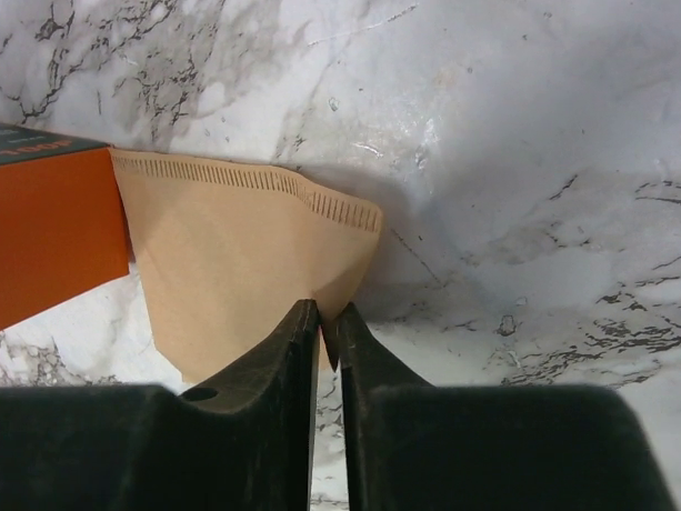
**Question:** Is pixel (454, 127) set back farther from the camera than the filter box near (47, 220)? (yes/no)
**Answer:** No.

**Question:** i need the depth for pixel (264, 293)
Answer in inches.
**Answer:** Depth: 6.3 inches.

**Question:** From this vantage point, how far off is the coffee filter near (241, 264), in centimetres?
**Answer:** That's 15.9 centimetres.

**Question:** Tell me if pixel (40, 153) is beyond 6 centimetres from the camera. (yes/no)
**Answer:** Yes.

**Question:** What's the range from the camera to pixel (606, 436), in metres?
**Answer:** Close to 0.030 metres.

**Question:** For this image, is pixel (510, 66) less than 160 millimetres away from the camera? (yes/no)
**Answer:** Yes.

